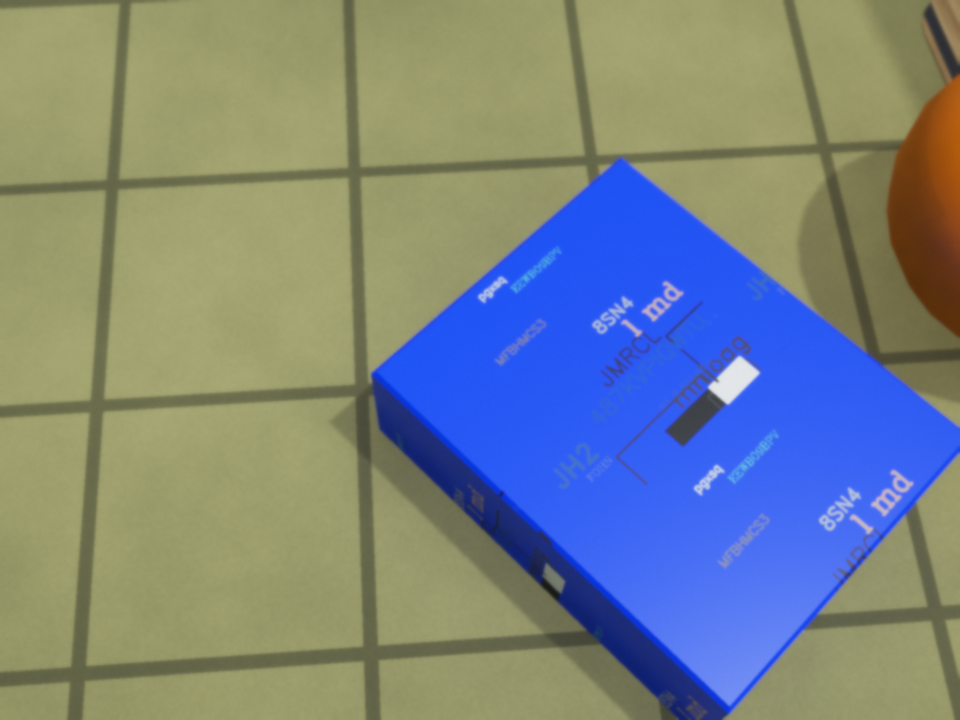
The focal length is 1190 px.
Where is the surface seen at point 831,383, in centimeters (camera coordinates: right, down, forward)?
(6.5, 0.4, 21.9)

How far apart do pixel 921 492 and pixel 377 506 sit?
0.336ft

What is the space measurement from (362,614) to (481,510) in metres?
0.031

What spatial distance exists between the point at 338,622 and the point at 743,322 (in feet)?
0.314

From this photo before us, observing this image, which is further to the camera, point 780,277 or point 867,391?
point 780,277

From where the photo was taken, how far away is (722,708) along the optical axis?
194 mm

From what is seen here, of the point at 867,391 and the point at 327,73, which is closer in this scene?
the point at 867,391

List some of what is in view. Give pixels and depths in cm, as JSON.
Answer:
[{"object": "box", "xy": [662, 438], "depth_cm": 21.3}]

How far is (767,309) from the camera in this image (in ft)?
0.739

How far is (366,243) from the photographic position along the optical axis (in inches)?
10.37

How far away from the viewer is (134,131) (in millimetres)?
275

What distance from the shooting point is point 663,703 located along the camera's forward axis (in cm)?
22.0

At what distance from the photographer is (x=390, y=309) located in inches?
10.09

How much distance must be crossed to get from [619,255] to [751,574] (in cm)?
6.6

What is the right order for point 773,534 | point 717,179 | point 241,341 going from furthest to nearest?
point 717,179 > point 241,341 > point 773,534

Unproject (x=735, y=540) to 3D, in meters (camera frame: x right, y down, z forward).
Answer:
(0.044, 0.031, 0.205)

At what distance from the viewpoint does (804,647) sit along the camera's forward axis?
227 mm

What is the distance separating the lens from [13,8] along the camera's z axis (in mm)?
290
